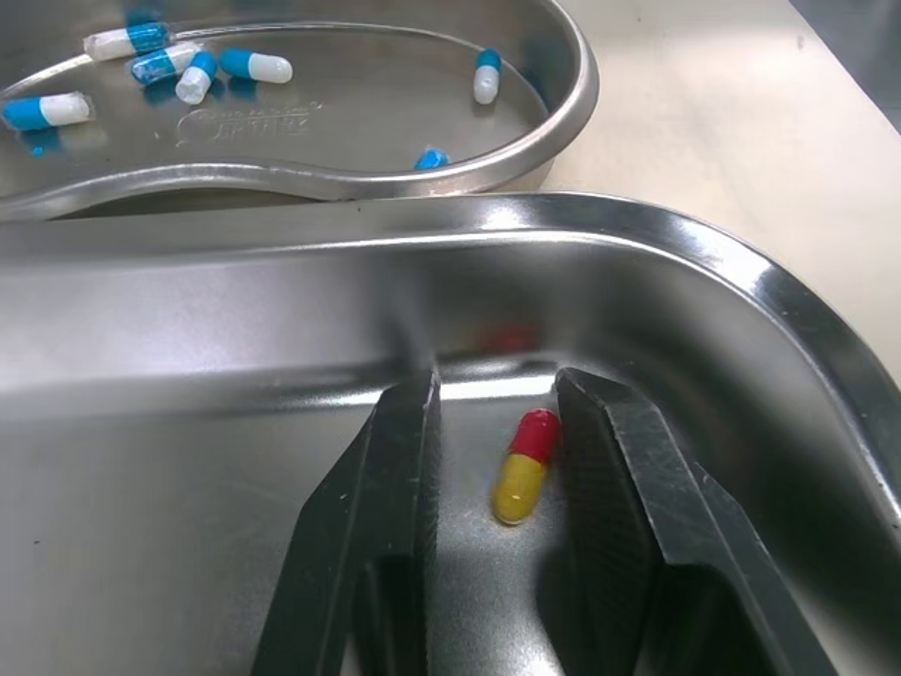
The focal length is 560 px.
How long is the red-yellow capsule near 517,489? Use centimeters. Leave out the unit.

2.2

Which lies at a shorter distance from the camera: the small blue-white capsule near 192,88 or the red-yellow capsule near 517,489?

red-yellow capsule

